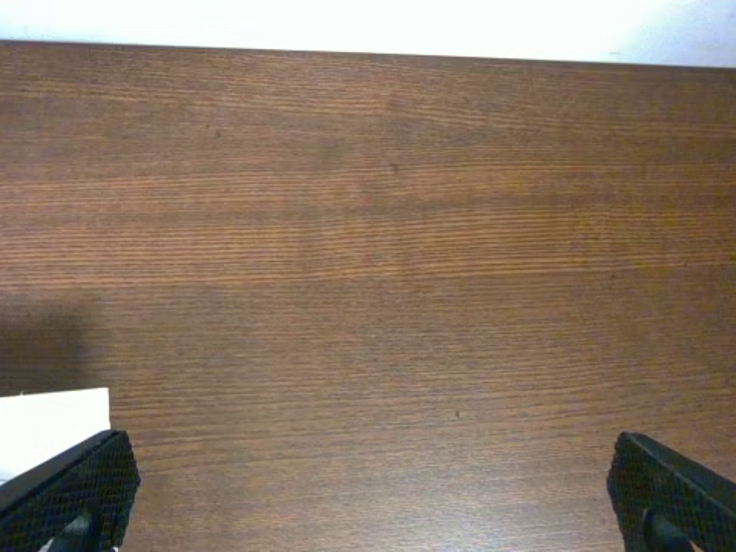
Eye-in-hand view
farther object (the surface at column 200, row 114 | the surface at column 721, row 223):
The surface at column 721, row 223.
the surface at column 646, row 298 camera distance:
34cm.
distance between the surface at column 381, row 509 and the surface at column 578, row 482:
13cm.
the surface at column 681, row 385 ↔ the surface at column 646, row 298 distance:
6cm.
depth at the surface at column 578, row 482:
31cm.
the surface at column 681, row 385 distance to camera:
33cm.
dist the surface at column 154, row 151 to the surface at column 721, row 223:
39cm.
range to the surface at column 154, row 151:
30cm.
